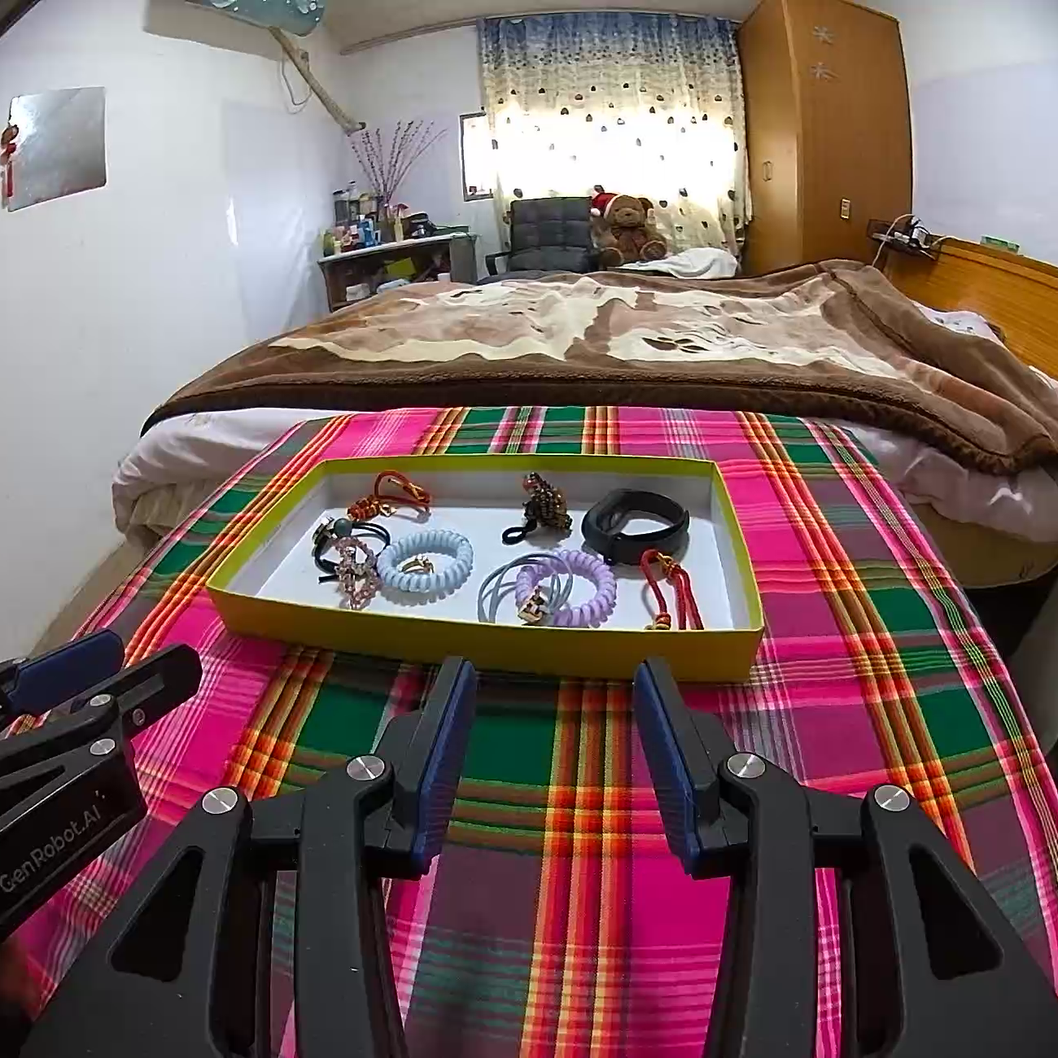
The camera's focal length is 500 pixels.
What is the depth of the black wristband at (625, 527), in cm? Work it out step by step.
True size: about 6.0 cm
Endpoints: (582, 527), (688, 527)
Size in pixels = 688 - 582 = 106 px
Depth = focal length * true size / size in pixels = 500 * 6.0 / 106 = 28.3 cm
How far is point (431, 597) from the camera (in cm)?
25.9
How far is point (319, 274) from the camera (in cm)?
207.4
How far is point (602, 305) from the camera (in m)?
1.198
